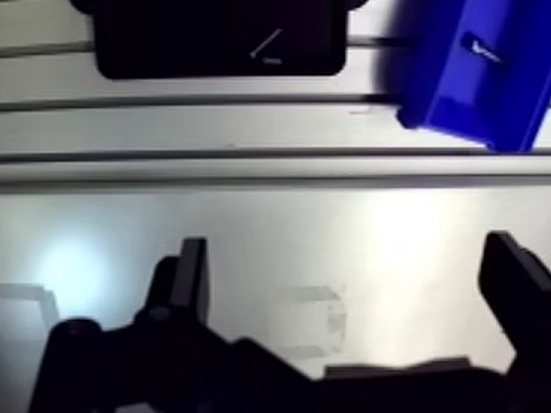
which of the black tray @ column 214, row 9 and the spot at column 184, row 262 does the camera see from farther away
A: the spot at column 184, row 262
B: the black tray @ column 214, row 9

B

Checking: how far is the desk @ column 214, row 136 from my camera right now?
A: 32.0 in
B: 19.1 in
C: 11.4 in

B

Which object, the blue bin @ column 523, row 92 or the spot at column 134, row 246, has more distance to the camera?
A: the blue bin @ column 523, row 92
B: the spot at column 134, row 246

B

Depth estimate for the spot at column 387, row 213, please.
A: 10.2 in
B: 5.0 in
C: 20.7 in

C

Along the viewing direction, how far away is the spot at column 71, row 256?
A: 5.6 in
B: 8.6 in
C: 13.3 in
D: 20.6 in

D

What is the distance between the camera and the spot at column 513, row 122?
A: 36.0 in
B: 17.7 in

B

